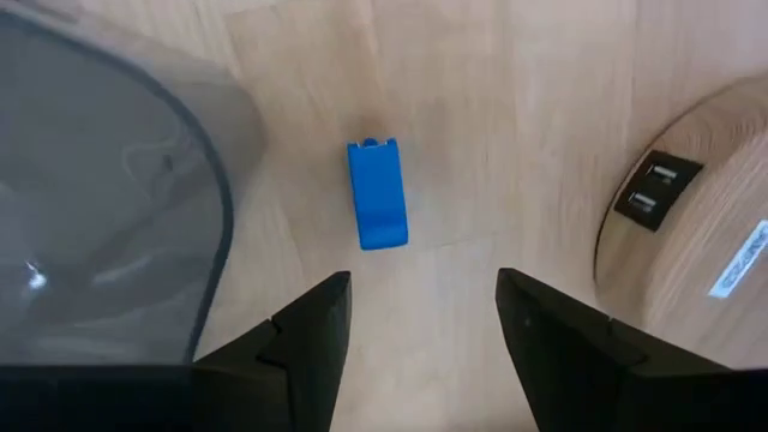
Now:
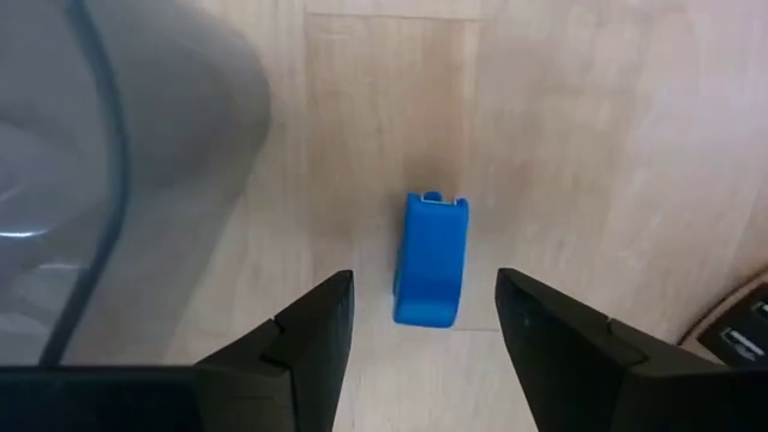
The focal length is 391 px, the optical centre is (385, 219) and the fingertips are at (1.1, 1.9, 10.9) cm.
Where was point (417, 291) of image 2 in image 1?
[373, 222]
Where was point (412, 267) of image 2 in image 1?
[363, 204]
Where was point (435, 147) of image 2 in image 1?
[358, 100]
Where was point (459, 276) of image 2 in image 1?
[402, 202]
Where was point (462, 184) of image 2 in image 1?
[389, 126]
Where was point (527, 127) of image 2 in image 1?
[431, 66]
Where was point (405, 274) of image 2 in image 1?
[359, 211]
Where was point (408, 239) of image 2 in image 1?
[355, 182]
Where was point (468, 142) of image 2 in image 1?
[384, 89]
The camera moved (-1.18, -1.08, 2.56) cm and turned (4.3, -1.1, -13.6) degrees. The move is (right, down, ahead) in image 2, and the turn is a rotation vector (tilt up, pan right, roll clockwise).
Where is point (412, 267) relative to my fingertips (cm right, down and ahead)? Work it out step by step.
Match in image 1: (363, 204)
Lens distortion: small
Corrected for the turn = (363, 204) rotated by (-4.3, 1.1, 13.6) degrees = (371, 229)
Shift in x = 371 - 412 = -41 px
Pixels from centre = 371 - 385 = -14 px
Depth = (focal length * move right - pixels from centre * move ahead) / shift = (391 * (-1.18) - (-14) * 2.56) / (-41) = (-461.38 - (-35.84)) / (-41) = -425.54 / (-41) = 10.4 cm
Right of the camera = (x - centre x) * depth / focal length = (412 - 385) * 10.4 / 391 = 0.7 cm
Down from the camera = (y - centre y) * depth / focal length = (267 - 219) * 10.4 / 391 = 1.3 cm
From the fingertips = (right, down, depth) - fingertips = (0.7, 1.3, 10.4) - (1.1, 1.9, 10.9) = (-0.4, -0.6, -0.5) cm
Between the fingers? yes
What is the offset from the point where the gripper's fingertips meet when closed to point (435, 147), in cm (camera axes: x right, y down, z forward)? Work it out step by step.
Match in image 1: (358, 100)
Lens distortion: small
Corrected for the turn = (358, 100) rotated by (-4.3, 1.1, 13.6) degrees = (391, 129)
Shift in x = 391 - 435 = -44 px
Pixels from centre = 391 - 385 = 6 px
Depth = (focal length * move right - pixels from centre * move ahead) / shift = (391 * (-1.18) - 6 * 2.56) / (-44) = (-461.38 - 15.36) / (-44) = -476.74 / (-44) = 10.8 cm
Right of the camera = (x - centre x) * depth / focal length = (435 - 385) * 10.8 / 391 = 1.4 cm
Down from the camera = (y - centre y) * depth / focal length = (147 - 219) * 10.8 / 391 = -2.0 cm
From the fingertips = (right, down, depth) - fingertips = (1.4, -2.0, 10.8) - (1.1, 1.9, 10.9) = (0.3, -3.9, -0.1) cm
Between the fingers? no
